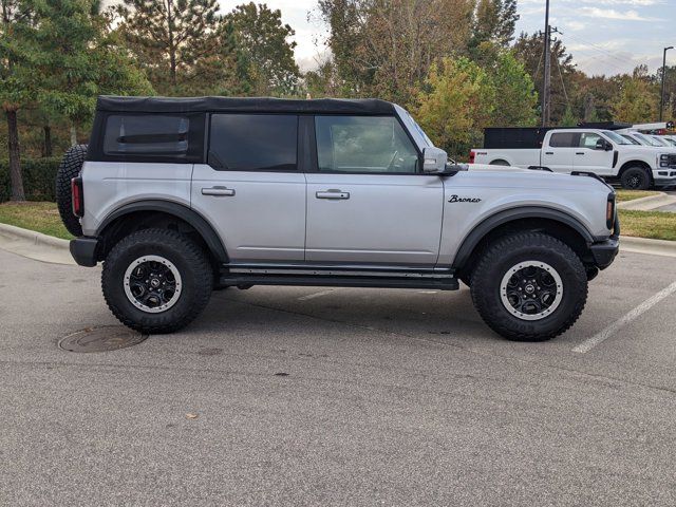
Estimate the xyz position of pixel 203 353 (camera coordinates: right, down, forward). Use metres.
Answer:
(-1.04, 0.77, 4.86)

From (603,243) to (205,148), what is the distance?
3.37 m

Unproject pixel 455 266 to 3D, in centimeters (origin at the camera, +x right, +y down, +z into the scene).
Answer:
(97, 11, 516)

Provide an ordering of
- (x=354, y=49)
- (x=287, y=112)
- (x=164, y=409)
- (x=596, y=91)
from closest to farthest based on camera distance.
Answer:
(x=164, y=409)
(x=287, y=112)
(x=354, y=49)
(x=596, y=91)

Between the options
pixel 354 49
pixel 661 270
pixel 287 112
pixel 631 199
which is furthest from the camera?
pixel 354 49

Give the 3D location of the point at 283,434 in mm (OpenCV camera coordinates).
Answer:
(-299, 995, 3443)

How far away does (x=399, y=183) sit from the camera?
5.05 m

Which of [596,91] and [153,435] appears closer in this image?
[153,435]

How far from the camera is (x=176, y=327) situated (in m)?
5.29

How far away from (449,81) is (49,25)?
14.8 meters

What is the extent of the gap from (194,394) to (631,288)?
5210 millimetres

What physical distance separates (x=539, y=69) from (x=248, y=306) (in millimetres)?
69309

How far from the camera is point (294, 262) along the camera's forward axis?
17.3 feet

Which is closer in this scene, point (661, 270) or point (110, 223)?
point (110, 223)

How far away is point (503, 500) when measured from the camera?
280 cm

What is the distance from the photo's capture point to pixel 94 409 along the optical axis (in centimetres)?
377

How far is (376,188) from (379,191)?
0.12ft

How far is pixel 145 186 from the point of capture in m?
5.15

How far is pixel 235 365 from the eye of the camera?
4566 millimetres

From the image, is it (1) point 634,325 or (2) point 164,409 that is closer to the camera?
(2) point 164,409

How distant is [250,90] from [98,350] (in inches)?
1576

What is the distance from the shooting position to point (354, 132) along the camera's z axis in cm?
519

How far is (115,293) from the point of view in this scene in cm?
521
